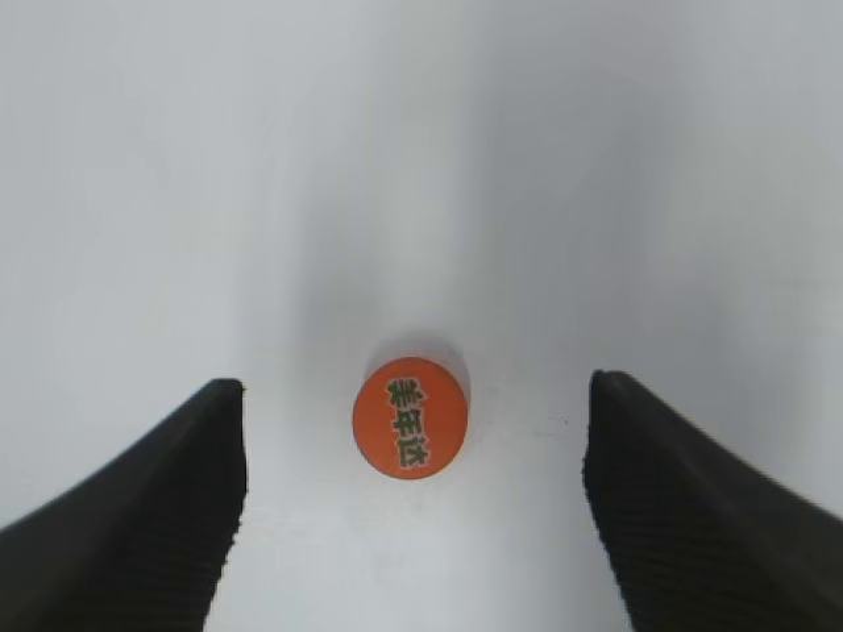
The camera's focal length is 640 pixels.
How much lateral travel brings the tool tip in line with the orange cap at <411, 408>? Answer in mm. 1 mm left
